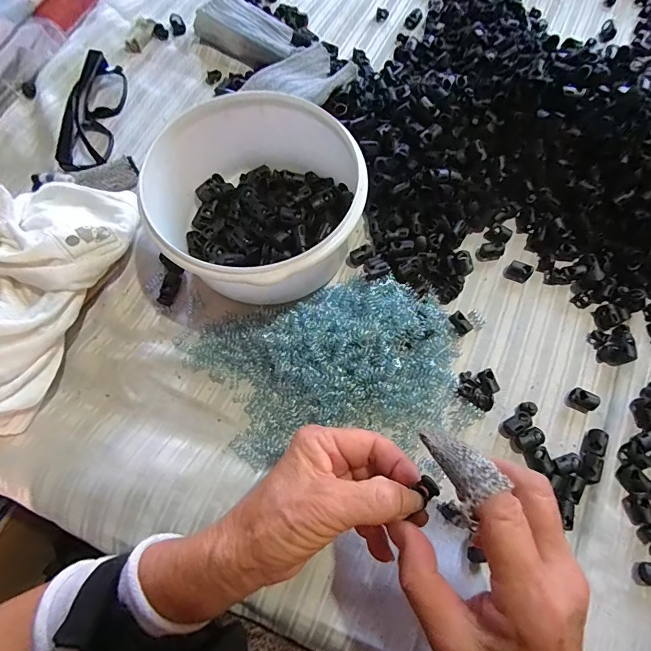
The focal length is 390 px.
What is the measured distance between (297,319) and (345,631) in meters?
0.22

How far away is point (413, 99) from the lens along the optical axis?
0.36m

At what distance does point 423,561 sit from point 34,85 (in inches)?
22.24

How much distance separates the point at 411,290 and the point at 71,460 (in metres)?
0.28

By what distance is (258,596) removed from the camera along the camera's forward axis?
0.26 metres

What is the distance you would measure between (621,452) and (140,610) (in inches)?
12.97

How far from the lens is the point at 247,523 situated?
0.651ft

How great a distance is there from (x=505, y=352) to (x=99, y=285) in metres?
0.34

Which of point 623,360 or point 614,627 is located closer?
point 614,627

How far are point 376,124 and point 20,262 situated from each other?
0.31 m

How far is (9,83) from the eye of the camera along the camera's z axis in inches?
17.23

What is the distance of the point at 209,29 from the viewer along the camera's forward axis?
0.46m

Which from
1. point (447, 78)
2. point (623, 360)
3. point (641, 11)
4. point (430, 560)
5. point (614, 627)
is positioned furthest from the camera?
point (641, 11)

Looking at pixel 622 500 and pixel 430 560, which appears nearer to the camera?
pixel 430 560

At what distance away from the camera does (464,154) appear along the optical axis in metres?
0.36

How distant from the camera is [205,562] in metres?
0.20

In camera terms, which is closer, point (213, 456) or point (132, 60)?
point (213, 456)

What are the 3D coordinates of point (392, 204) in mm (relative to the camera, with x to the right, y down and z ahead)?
(61, -104, 348)

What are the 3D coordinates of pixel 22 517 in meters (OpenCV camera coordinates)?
(-0.418, 0.273, 0.574)

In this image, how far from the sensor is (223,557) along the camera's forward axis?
196 mm

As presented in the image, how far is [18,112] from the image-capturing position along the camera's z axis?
43.1 cm

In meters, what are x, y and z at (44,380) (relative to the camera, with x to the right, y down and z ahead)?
(-0.204, 0.043, 0.308)

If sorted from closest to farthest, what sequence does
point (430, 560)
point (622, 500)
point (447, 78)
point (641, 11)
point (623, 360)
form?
1. point (430, 560)
2. point (622, 500)
3. point (623, 360)
4. point (447, 78)
5. point (641, 11)
